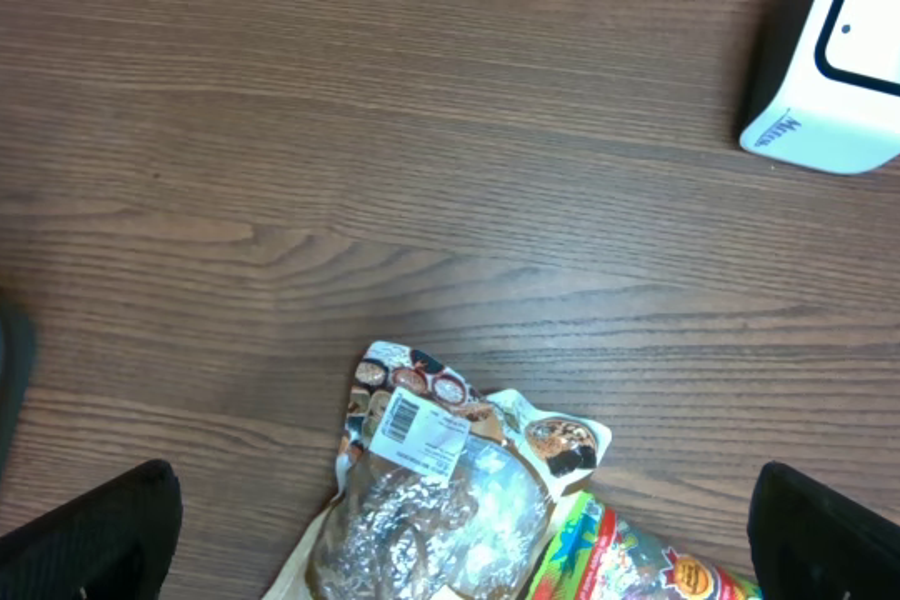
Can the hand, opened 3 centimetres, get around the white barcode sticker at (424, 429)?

Nope.

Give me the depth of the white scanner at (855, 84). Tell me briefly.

About 29.7 centimetres from the camera.

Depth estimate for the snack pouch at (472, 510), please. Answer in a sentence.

It's about 30.1 centimetres away.

